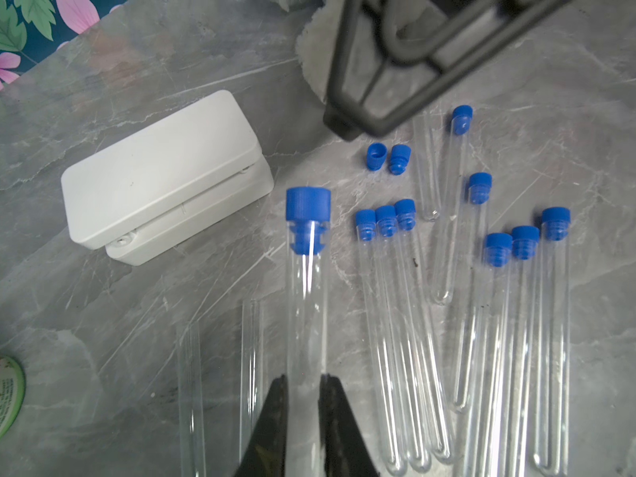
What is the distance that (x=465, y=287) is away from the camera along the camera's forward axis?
194mm

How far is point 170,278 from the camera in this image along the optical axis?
217 millimetres

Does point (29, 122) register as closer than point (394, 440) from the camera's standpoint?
No

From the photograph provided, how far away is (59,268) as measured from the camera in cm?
22.9

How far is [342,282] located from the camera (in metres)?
0.203

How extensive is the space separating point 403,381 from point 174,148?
0.220 meters

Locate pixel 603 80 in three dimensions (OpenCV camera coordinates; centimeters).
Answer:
(25.3, -13.1, 24.2)

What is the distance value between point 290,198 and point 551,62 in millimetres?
326

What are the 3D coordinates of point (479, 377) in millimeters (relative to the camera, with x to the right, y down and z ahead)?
(105, 85, 175)

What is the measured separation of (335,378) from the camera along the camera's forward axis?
9.0 centimetres

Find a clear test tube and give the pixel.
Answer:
(305, 310)

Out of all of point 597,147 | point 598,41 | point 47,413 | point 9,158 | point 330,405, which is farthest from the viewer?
point 9,158

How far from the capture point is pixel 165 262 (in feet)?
0.727

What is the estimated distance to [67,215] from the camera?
0.591ft

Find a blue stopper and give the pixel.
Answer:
(308,207)

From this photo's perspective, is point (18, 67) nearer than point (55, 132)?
No

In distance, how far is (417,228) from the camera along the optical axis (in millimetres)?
212

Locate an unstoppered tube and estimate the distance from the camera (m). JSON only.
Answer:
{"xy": [429, 173], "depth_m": 0.227}

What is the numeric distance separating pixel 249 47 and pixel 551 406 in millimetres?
396

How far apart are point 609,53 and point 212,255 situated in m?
0.396
